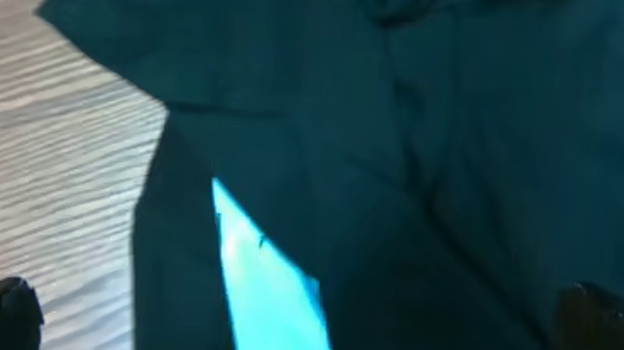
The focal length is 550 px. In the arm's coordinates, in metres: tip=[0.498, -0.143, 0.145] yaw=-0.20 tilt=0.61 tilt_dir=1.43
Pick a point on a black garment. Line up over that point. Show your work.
Black garment: at (394, 2)
Spot straight below the gripper: (310, 252)
Gap right in the image: about 0.035 m
Gap up in the image: about 0.100 m
Image right, in the arm's axes = (cos(yaw), sin(yaw)) = (cos(-0.20), sin(-0.20)) = (0.980, -0.199)
Image up, in the arm's axes = (-sin(yaw), cos(yaw)) = (0.199, 0.980)
Move = gap right * image right + gap up * image up = 0.035 * (0.980, -0.199) + 0.100 * (0.199, 0.980) = (0.054, 0.091) m
Goal = tip + move = (0.498, -0.143) + (0.054, 0.091) = (0.552, -0.052) m
Length of the move = sqrt(0.054^2 + 0.091^2) = 0.106 m
Lined up to begin with (within 0.02 m)? 0.106 >= 0.02, so no
